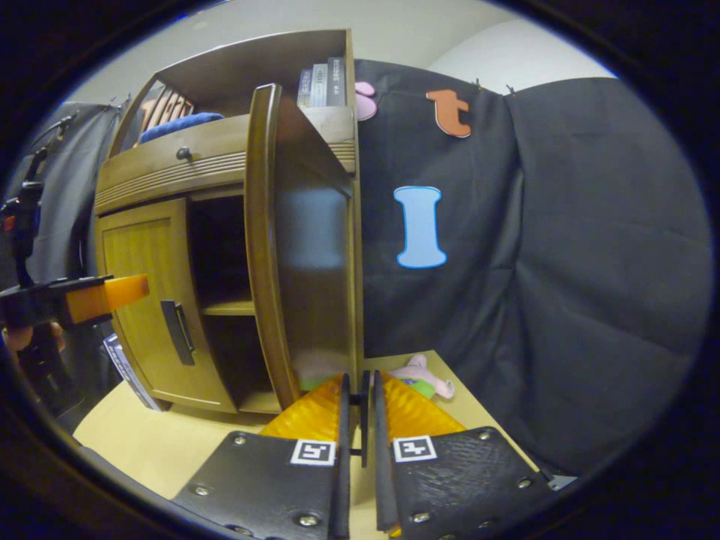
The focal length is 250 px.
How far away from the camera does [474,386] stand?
980mm

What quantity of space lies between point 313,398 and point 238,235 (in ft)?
1.93

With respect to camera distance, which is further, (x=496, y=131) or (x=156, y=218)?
(x=496, y=131)

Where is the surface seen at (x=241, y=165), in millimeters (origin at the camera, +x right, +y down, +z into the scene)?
(-175, -177, 295)

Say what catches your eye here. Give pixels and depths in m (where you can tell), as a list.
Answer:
- pink plush toy (425, 374): 0.544 m
- table (174, 443)

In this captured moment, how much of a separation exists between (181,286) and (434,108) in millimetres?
1029

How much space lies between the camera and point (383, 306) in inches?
32.72

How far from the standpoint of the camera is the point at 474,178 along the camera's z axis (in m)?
0.78

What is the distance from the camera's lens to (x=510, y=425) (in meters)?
0.75

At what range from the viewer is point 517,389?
0.78 meters

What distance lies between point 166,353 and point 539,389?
1.24 metres

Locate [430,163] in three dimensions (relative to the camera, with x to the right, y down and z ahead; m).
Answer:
(0.252, -0.430, 0.754)

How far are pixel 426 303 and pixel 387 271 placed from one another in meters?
0.20

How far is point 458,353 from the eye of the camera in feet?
3.00

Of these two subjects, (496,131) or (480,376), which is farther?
(480,376)

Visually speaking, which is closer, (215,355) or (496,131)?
(215,355)

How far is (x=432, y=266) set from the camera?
2.691 ft

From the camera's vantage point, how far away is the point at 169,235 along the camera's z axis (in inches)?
11.69
